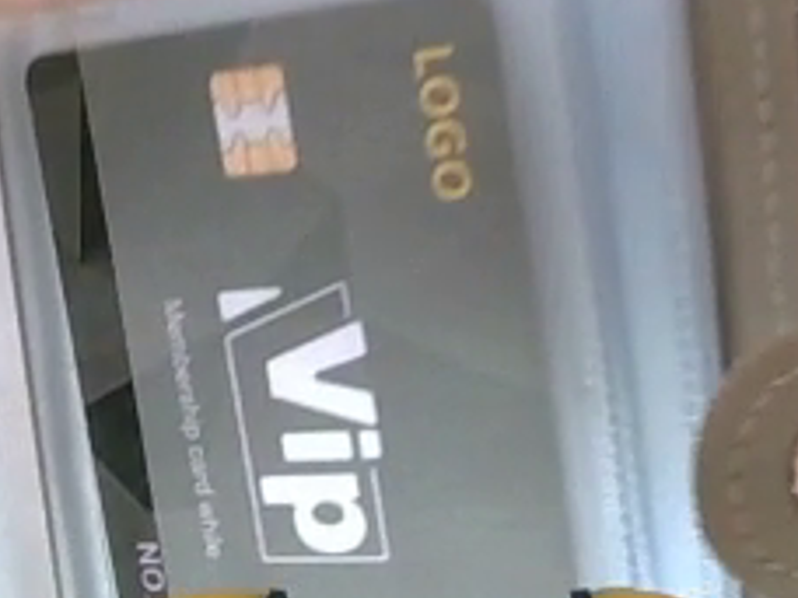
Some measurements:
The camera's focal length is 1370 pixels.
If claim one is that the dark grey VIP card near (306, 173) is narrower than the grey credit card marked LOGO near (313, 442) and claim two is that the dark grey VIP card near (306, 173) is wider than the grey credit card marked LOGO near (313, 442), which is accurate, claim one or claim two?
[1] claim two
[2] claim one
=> [1] claim two
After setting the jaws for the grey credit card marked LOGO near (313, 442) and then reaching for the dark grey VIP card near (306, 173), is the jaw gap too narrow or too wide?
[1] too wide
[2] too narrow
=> [2] too narrow
